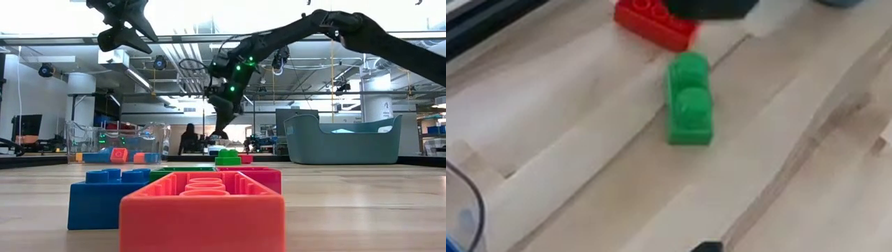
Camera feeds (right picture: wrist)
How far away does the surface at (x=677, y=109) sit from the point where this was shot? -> Roughly 39.7 centimetres.
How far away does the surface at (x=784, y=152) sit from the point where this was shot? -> Roughly 41.6 centimetres.
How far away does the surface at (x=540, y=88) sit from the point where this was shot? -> Roughly 41.8 centimetres.
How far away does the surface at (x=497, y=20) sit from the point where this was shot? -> Roughly 43.5 centimetres.
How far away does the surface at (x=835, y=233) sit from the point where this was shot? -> Roughly 38.6 centimetres.
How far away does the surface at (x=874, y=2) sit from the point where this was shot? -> Roughly 51.8 centimetres.
